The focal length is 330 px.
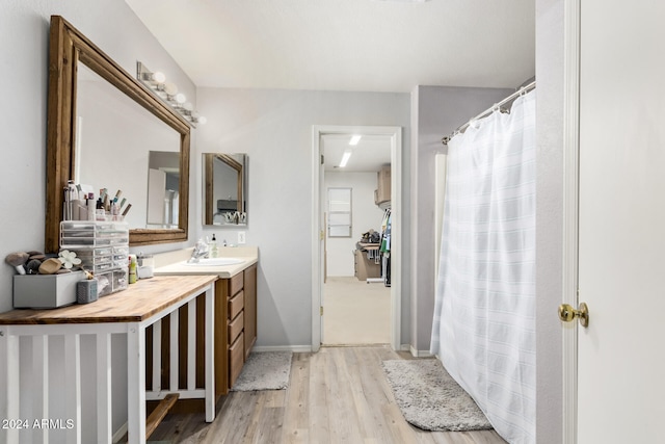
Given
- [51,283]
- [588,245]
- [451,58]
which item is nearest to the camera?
[588,245]

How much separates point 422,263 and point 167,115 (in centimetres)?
234

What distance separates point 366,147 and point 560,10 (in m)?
4.01

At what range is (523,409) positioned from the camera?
1.68 metres

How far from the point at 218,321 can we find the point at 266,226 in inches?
43.5

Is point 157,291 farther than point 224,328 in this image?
No

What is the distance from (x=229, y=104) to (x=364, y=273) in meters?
4.66

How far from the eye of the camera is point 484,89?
116 inches

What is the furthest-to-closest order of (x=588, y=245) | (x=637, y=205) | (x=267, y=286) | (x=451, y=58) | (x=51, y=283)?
(x=267, y=286)
(x=451, y=58)
(x=51, y=283)
(x=588, y=245)
(x=637, y=205)

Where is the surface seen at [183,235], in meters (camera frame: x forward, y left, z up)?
(2.64, 1.21, -0.11)

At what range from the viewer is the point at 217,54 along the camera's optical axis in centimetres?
239

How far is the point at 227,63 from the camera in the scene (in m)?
2.53

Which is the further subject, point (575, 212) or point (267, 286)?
point (267, 286)

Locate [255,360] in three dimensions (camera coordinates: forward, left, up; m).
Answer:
(2.78, 0.66, -1.18)

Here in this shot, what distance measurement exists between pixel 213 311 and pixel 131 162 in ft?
3.31

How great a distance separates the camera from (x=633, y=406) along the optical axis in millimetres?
756

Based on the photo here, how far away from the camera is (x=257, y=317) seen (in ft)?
9.75

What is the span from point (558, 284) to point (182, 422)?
2.12 metres

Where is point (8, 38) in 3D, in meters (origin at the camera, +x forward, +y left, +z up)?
(1.16, 1.15, 0.65)

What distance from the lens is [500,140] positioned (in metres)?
1.93

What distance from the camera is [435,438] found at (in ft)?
5.91

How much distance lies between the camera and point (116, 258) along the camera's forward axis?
59.9 inches

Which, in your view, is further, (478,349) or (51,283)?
(478,349)
